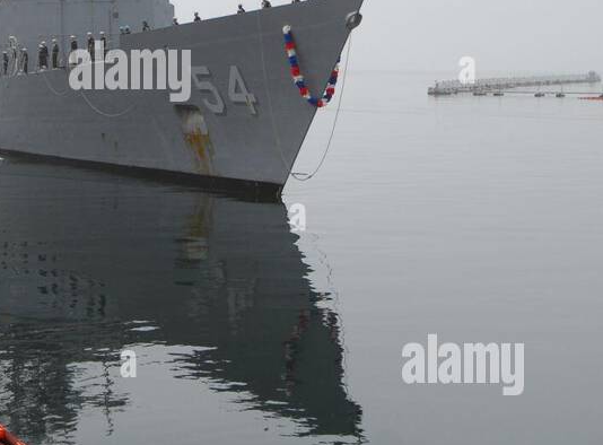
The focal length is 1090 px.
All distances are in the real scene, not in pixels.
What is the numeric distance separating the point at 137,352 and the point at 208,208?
1251cm

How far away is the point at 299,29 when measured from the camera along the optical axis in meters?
23.6

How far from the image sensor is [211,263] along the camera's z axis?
18.3 m

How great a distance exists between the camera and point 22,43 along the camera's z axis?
33.7 m

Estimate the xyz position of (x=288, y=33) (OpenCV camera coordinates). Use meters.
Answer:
(-0.27, -4.10, 23.70)

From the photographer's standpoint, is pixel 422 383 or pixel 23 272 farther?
pixel 23 272

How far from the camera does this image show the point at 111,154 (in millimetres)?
30600

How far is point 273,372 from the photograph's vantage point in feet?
39.3

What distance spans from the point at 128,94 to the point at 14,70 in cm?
647

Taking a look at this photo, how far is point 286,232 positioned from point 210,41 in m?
5.86

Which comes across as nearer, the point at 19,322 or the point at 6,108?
the point at 19,322

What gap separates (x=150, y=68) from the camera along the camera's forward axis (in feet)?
90.9

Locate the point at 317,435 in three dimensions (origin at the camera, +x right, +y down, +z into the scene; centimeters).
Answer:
(12, 185, 992)

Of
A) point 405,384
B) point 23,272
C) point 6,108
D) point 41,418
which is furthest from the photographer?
point 6,108

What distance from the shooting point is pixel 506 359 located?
12.7m

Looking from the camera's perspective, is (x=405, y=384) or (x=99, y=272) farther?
(x=99, y=272)

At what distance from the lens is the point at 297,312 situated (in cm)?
1504

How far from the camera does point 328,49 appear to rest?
23231 millimetres

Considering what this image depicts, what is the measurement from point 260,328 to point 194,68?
43.2 ft

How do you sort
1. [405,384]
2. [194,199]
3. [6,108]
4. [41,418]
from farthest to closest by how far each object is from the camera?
[6,108] > [194,199] > [405,384] > [41,418]

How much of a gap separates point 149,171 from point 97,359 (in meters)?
18.0

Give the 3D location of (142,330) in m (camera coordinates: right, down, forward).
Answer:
(-1.96, 1.34, 13.56)

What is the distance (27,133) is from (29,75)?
2.84 meters
